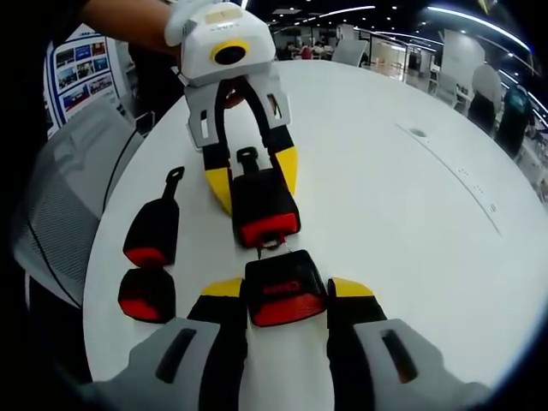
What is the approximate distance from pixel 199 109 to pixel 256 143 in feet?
0.45

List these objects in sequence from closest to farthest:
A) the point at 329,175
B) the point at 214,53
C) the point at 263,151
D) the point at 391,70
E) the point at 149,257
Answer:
the point at 214,53
the point at 149,257
the point at 329,175
the point at 263,151
the point at 391,70

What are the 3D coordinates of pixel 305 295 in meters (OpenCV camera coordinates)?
(0.015, 0.057, 0.098)

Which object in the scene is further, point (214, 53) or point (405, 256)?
point (405, 256)

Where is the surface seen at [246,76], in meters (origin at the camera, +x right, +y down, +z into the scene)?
(-0.031, -0.116, 0.136)

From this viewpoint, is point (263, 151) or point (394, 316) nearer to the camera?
point (394, 316)

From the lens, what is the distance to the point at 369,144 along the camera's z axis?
249 mm

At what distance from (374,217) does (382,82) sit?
2.661 feet

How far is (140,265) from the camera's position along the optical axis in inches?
4.91

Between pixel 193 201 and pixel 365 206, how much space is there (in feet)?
0.63

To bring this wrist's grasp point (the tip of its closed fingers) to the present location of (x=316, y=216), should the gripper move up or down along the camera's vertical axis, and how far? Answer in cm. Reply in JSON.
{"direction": "up", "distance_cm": 4.8}

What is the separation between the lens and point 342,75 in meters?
0.65

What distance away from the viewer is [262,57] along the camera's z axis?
0.339 feet

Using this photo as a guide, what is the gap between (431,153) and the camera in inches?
9.08

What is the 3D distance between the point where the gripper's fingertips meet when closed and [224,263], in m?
0.05

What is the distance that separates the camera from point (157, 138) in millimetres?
363

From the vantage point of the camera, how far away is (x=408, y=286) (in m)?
0.11

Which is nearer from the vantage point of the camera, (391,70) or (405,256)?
(405,256)

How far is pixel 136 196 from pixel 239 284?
0.784 feet

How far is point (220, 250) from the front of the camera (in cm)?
15.1

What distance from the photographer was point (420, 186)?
0.594ft

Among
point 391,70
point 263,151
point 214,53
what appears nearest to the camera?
point 214,53

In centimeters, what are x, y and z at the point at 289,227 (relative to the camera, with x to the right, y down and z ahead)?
(0.8, 2.0, 14.2)

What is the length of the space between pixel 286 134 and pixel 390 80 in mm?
983

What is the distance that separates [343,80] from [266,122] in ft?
2.13

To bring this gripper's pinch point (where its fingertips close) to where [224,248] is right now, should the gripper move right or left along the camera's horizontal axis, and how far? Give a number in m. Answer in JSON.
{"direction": "left", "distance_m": 0.053}

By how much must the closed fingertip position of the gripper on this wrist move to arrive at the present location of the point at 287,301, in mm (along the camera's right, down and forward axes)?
(0, -2, -29)
